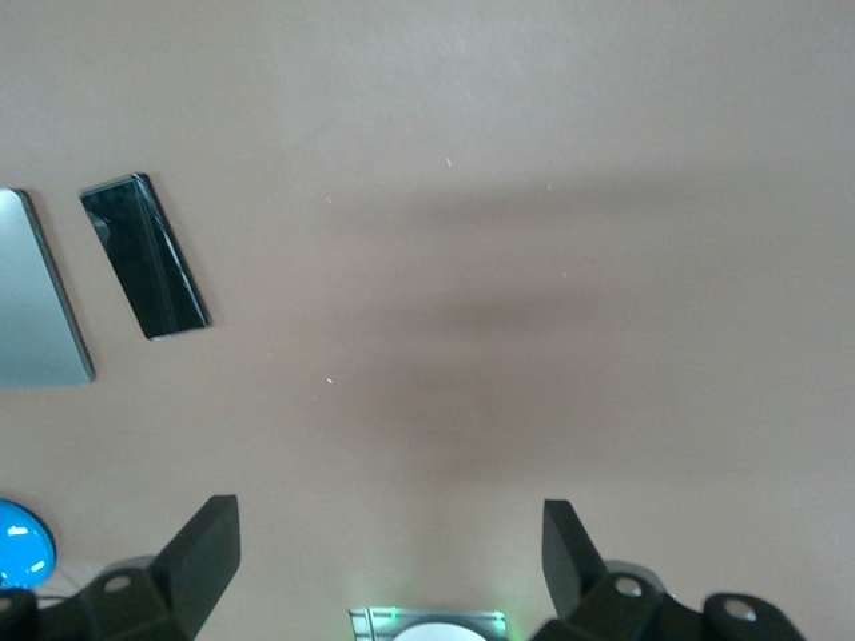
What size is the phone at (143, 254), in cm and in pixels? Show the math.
Physical size ≈ 15.8 cm
Opposite edges: (111, 181), (179, 333)
Size in the image = sqrt((179 - 111)^2 + (333 - 181)^2) = 167 px
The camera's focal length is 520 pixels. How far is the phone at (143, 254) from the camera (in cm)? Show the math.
Depth = focal length * physical size / size in the image = 520 * 15.8 / 167 = 49.2 cm
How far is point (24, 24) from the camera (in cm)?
44.7
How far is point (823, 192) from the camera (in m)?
0.428
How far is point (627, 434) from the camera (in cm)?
53.2
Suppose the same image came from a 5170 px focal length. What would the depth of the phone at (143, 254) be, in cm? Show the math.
Depth = focal length * physical size / size in the image = 5170 * 15.8 / 167 = 489.1 cm
